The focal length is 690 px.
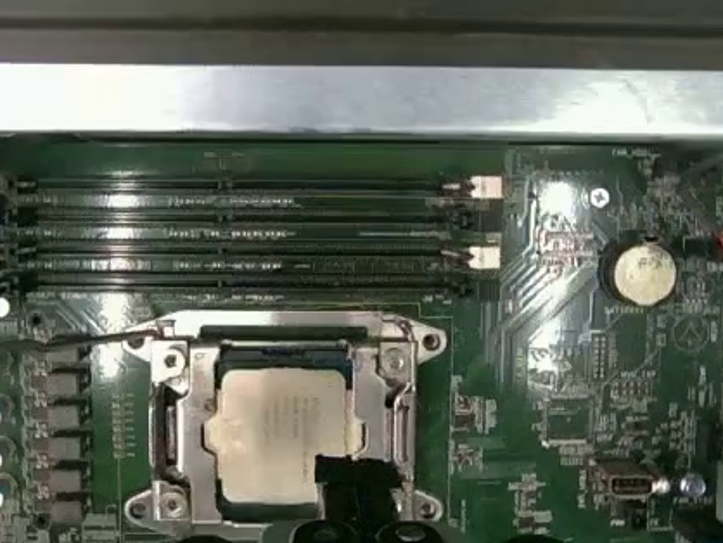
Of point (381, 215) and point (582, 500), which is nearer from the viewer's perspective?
point (381, 215)

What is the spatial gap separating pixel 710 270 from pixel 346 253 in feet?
0.40

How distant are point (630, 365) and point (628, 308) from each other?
1.9 centimetres

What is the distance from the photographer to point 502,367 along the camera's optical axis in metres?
0.23

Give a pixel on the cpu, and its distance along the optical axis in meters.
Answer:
[281, 433], 0.219 meters

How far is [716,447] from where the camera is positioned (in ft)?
0.78

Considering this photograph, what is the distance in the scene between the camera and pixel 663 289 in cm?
22.6

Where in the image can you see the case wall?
(281, 94)

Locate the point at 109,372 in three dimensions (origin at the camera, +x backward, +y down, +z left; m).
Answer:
(-0.220, 0.033, 0.082)

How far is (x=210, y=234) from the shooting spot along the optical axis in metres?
0.22

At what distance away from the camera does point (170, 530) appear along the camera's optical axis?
22.7cm

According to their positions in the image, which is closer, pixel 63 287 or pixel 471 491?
pixel 63 287

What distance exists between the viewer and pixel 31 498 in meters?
0.22

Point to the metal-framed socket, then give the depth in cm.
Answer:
[170,410], 21.9 cm

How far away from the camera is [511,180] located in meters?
0.22

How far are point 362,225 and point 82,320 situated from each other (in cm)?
9.6

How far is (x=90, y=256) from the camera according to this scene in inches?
8.43

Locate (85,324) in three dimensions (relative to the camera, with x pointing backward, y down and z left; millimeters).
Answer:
(-218, 17, 90)

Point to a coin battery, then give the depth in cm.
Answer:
(640, 272), 22.5 cm

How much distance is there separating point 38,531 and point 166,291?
0.303 feet

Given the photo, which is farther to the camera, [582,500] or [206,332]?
[582,500]
